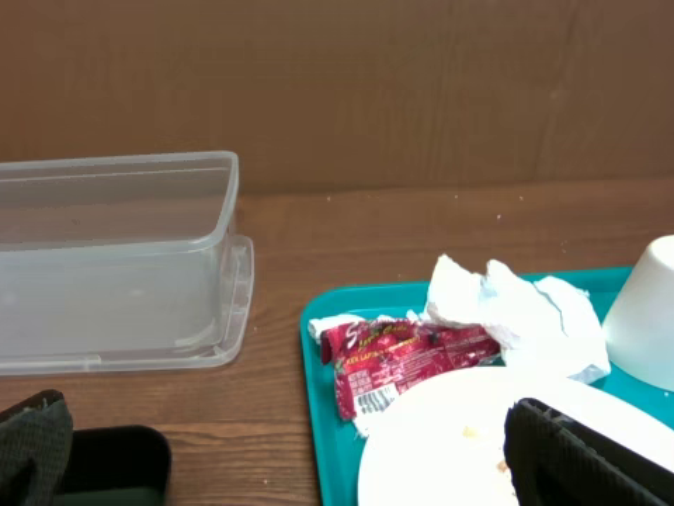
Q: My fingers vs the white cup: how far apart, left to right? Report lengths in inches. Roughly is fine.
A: Right 9 inches
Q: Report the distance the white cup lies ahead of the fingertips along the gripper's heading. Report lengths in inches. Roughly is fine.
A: Around 6 inches
